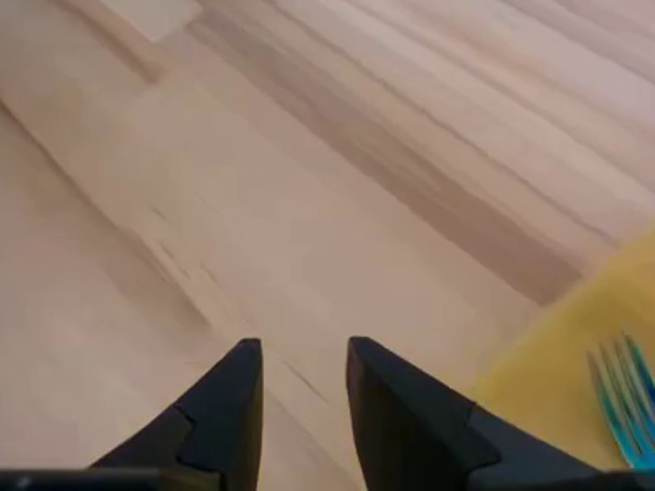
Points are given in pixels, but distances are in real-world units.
Tell me the distance between point (468, 153) and point (58, 319).

That's roughly 0.221 meters.

Please tell me the depth of point (58, 319) as seen from the camera.

The depth is 0.245 meters.

depth of point (640, 311)

0.248 meters or so.

From this vantage point, how far off is point (181, 188)?

About 0.278 meters from the camera.

Could you estimate how far point (468, 153) is from the camera?

About 0.287 meters from the camera.

What's the z-distance of point (297, 369) from the camera?

Depth: 0.236 meters.

depth from camera for point (511, 17)

Somewhere near 0.329 meters.

